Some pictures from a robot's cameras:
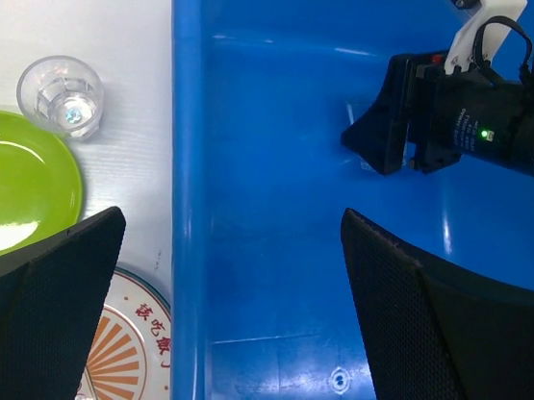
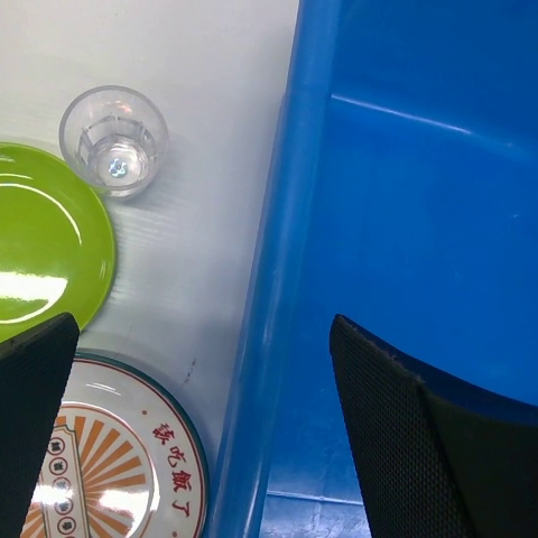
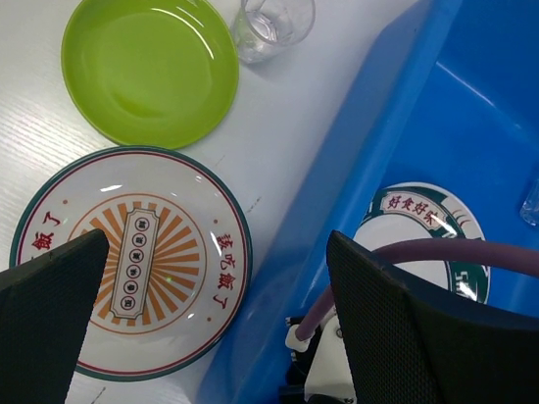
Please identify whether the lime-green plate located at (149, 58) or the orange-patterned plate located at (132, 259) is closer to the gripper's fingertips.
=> the orange-patterned plate
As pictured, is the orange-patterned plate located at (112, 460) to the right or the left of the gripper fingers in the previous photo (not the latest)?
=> left
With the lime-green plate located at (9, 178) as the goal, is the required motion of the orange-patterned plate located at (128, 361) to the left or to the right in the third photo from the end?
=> left
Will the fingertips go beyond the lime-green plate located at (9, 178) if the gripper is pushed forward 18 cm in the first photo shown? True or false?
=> true
